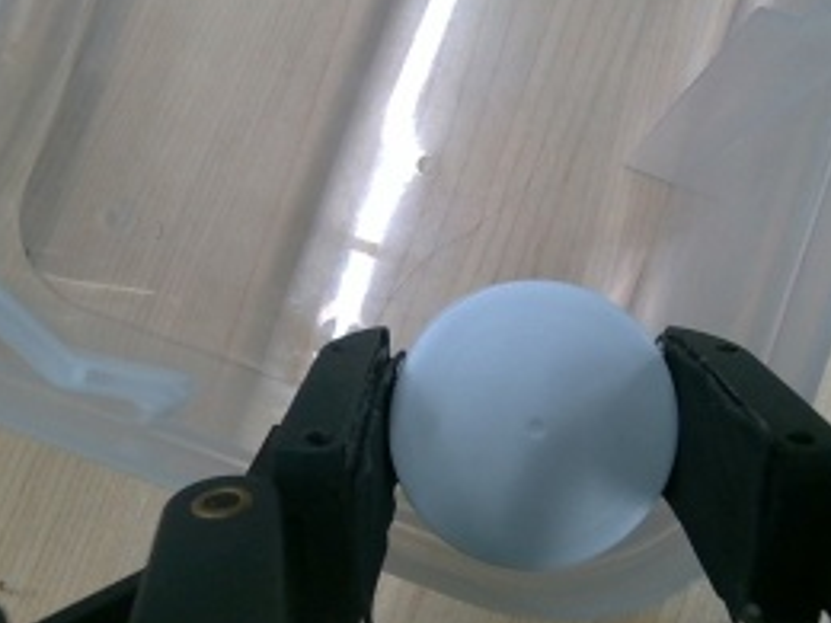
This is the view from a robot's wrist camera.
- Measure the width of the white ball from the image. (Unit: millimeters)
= 37
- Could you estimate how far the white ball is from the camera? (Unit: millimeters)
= 88
